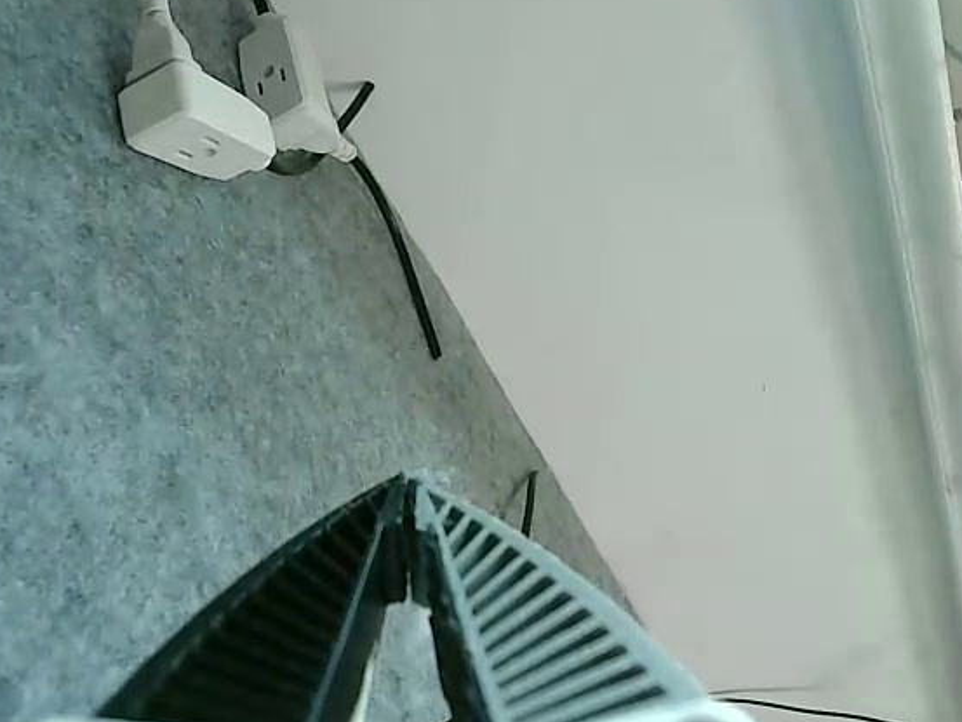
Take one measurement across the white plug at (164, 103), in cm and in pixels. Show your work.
Real span ≈ 3.4 cm
Edge pixels: (126, 133), (204, 73)
Span in the image = √((204 - 126)² + (133 - 73)²) = 98 px
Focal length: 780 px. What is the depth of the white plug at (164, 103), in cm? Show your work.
Depth = focal length × real span / span in the image = 780 × 3.4 / 98 = 27.1 cm
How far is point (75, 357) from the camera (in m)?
0.222
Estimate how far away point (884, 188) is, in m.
0.426
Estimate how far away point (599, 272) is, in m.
0.463
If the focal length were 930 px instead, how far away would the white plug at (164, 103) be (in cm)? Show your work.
Depth = focal length × real span / span in the image = 930 × 3.4 / 98 = 32.3 cm
